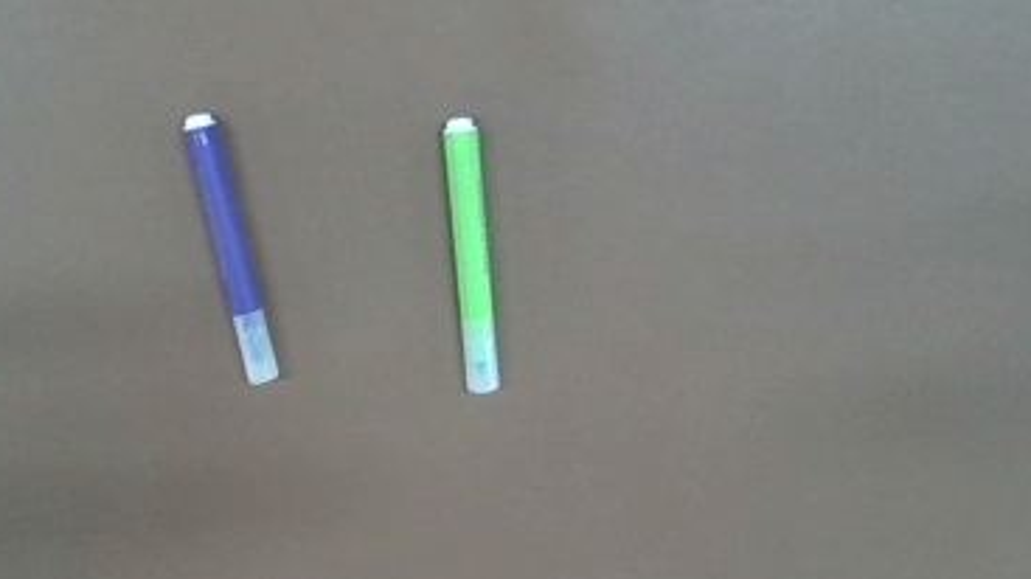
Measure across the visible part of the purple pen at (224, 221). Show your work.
Actual size ~ 13.4 cm
Edges: (197, 113), (265, 380)
Size in the image = sqrt((265 - 197)**2 + (380 - 113)**2) = 276 px
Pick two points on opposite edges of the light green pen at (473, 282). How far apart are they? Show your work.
Actual size ~ 13.3 cm
Edges: (459, 119), (483, 391)
Size in the image = sqrt((483 - 459)**2 + (391 - 119)**2) = 273 px
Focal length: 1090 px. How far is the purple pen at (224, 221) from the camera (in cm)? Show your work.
Depth = focal length * actual size / size in the image = 1090 * 13.4 / 276 = 52.9 cm
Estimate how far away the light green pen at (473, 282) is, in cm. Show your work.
Depth = focal length * actual size / size in the image = 1090 * 13.3 / 273 = 53.1 cm
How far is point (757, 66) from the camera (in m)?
0.51
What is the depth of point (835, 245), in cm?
52.4
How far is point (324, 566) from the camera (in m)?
0.56
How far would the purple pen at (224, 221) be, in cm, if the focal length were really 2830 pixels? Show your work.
Depth = focal length * actual size / size in the image = 2830 * 13.4 / 276 = 137.4 cm
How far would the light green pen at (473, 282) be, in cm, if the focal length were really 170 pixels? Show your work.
Depth = focal length * actual size / size in the image = 170 * 13.3 / 273 = 8.3 cm
